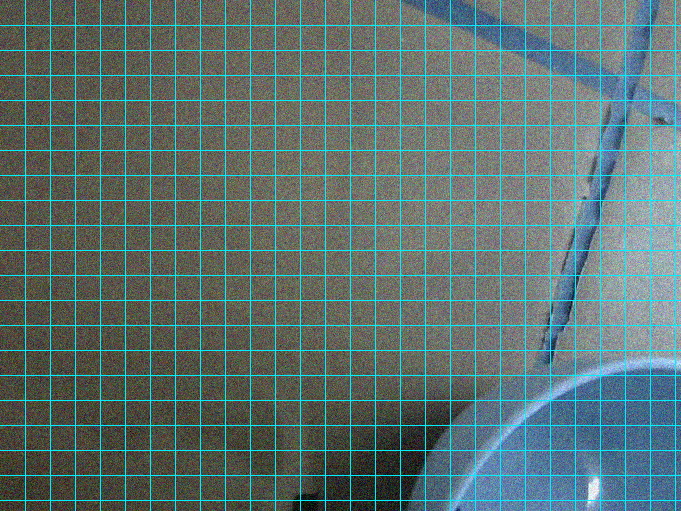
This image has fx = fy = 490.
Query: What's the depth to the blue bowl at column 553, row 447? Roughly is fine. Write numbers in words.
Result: Twenty centimetres
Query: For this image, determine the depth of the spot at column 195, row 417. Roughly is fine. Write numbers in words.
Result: Seventeen centimetres
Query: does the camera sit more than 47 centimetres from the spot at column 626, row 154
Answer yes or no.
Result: No
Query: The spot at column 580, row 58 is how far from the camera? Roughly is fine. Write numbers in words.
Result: Twenty centimetres
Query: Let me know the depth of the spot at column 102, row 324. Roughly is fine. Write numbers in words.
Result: Seventeen centimetres
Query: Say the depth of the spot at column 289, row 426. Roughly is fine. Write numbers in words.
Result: Eighteen centimetres
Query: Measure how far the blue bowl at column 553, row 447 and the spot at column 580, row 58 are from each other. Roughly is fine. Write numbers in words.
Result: Sixteen centimetres
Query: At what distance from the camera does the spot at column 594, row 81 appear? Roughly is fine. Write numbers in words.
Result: Twenty-one centimetres
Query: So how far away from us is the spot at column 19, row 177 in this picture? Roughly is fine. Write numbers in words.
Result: Sixteen centimetres
